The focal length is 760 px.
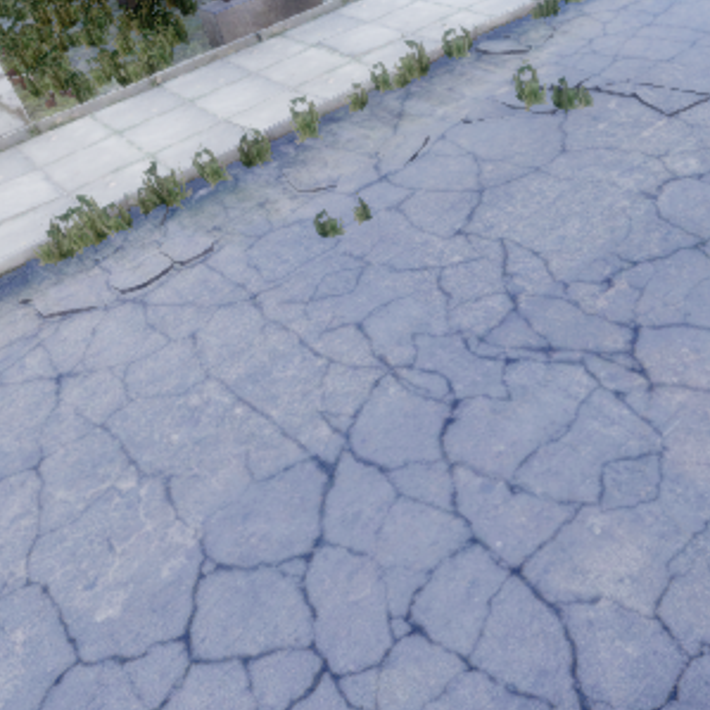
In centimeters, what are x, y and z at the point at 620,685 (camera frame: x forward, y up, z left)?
(358, -157, -128)

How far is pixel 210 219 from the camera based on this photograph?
7.82 metres

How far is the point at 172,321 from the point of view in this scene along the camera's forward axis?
263 inches

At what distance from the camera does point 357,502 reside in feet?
15.8

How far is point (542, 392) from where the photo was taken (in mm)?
5021

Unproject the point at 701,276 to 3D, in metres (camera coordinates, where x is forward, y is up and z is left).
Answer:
(5.42, 0.60, -2.65)

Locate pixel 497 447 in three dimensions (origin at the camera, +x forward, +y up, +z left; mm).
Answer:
(4799, -581, -927)

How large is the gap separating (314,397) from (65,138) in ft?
21.3

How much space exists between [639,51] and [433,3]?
3.89 meters

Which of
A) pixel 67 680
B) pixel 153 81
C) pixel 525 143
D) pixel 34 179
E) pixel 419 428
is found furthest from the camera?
pixel 153 81

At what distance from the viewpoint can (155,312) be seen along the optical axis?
270 inches

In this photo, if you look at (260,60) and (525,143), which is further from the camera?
(260,60)

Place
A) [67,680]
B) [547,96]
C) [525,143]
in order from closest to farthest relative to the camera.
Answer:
[67,680]
[525,143]
[547,96]

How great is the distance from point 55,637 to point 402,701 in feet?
6.79

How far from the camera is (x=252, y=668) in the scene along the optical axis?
13.8ft

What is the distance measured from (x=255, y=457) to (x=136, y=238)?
11.3 ft

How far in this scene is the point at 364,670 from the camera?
4025 mm

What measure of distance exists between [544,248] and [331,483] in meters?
2.70

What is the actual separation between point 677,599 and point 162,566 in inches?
117

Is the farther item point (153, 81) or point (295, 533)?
point (153, 81)

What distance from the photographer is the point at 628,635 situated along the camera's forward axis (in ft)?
12.3

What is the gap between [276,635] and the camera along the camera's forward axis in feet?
14.2

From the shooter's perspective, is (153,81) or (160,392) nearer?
(160,392)
